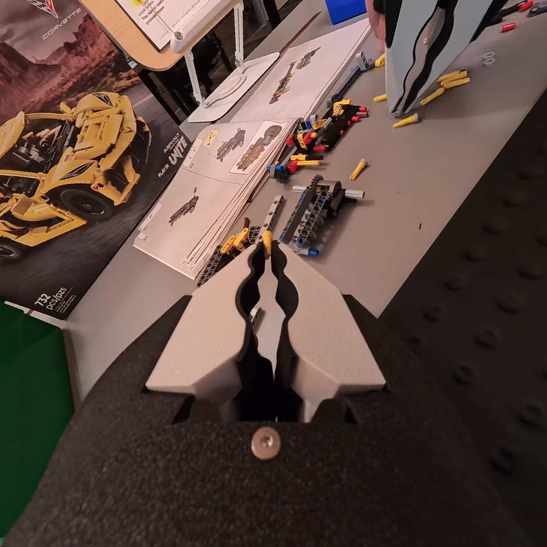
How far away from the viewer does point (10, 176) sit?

299 mm.

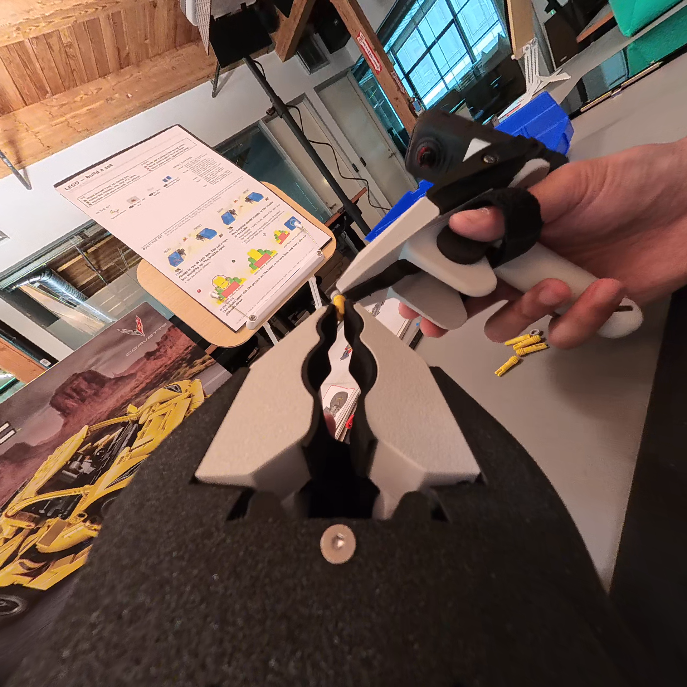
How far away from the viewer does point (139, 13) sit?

2898 mm.

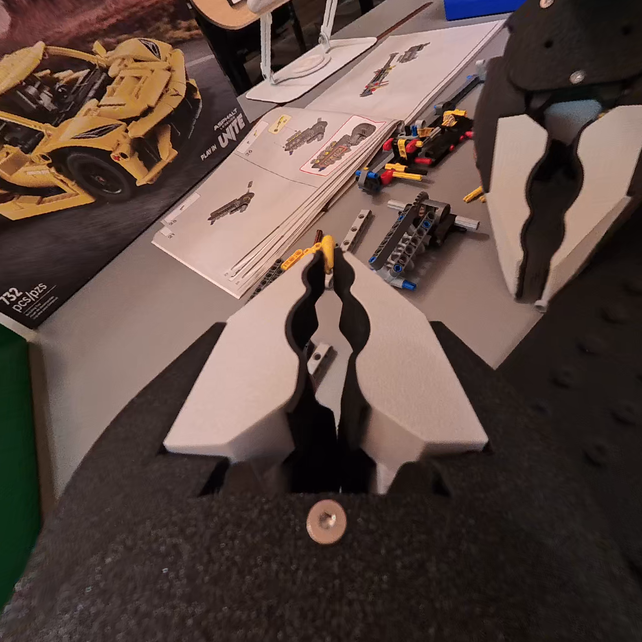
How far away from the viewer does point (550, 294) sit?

179 mm.

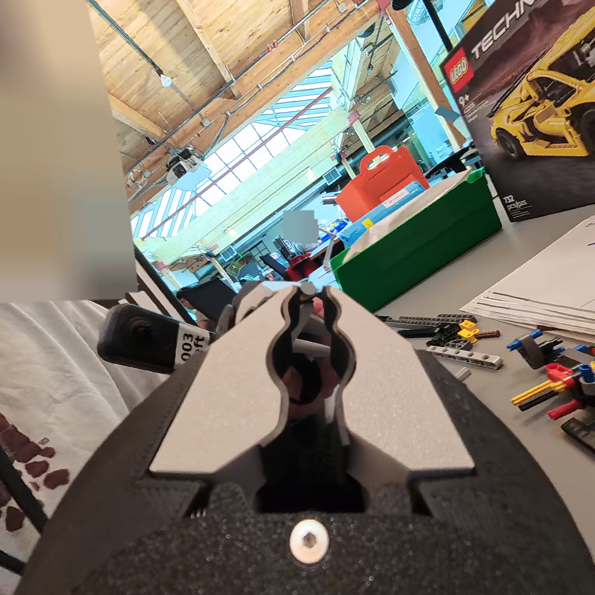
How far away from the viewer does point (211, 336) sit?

294 mm.

